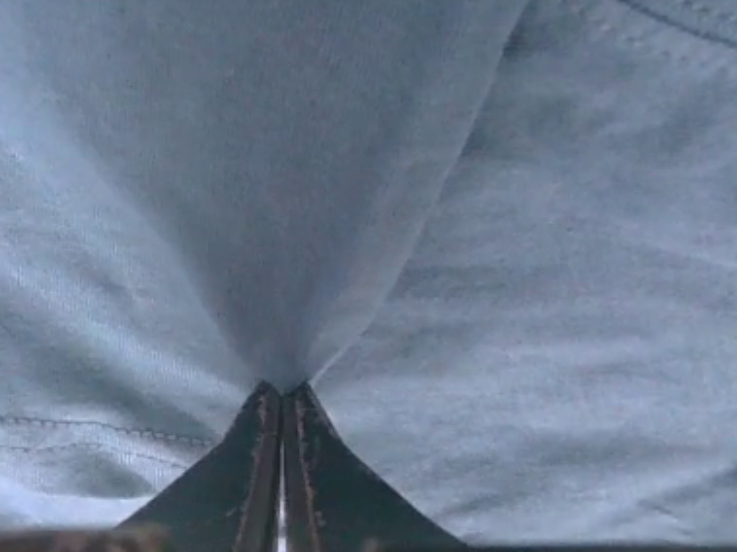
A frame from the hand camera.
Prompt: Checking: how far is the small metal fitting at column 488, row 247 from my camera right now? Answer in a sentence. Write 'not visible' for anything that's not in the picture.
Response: not visible

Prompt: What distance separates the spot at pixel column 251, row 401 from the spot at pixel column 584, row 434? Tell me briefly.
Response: About 6.3 centimeters, straight-line.

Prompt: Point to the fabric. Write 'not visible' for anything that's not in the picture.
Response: column 249, row 123

